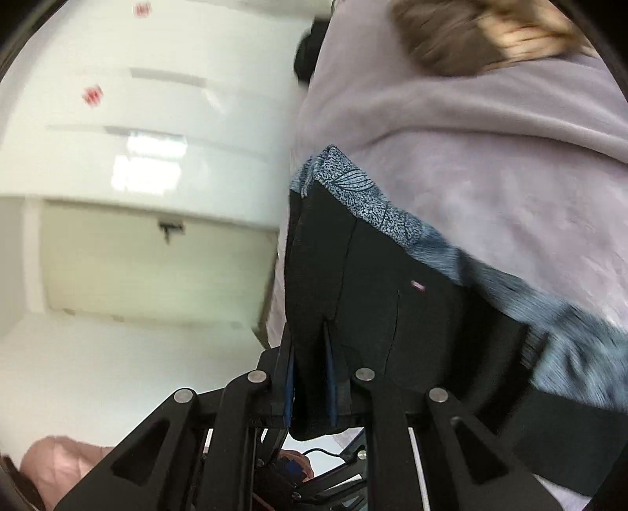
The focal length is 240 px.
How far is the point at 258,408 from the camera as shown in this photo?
0.07 metres

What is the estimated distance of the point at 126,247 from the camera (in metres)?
1.28

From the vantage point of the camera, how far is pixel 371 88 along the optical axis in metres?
0.32

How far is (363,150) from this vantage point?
0.40 metres

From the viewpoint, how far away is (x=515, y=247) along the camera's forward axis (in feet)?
0.63

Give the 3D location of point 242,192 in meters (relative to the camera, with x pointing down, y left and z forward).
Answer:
(-0.502, 0.453, 1.516)

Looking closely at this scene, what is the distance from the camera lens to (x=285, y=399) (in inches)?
2.84

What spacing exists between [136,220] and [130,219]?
0.04 meters

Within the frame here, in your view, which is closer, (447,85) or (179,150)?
(447,85)

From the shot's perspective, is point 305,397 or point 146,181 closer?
point 305,397

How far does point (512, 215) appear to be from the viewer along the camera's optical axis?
0.20 meters

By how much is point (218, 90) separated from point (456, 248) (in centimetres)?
152.3

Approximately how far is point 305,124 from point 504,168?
1.509ft

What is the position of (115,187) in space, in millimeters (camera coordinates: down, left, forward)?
(-481, 1164, 1028)

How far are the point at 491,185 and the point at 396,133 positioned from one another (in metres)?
0.18

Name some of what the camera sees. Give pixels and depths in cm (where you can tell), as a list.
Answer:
- bedspread [490, 137]: 21.0 cm
- blue-grey patterned waistband [373, 204]

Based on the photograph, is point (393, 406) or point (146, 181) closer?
point (393, 406)

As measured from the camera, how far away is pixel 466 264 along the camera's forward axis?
23.0 centimetres
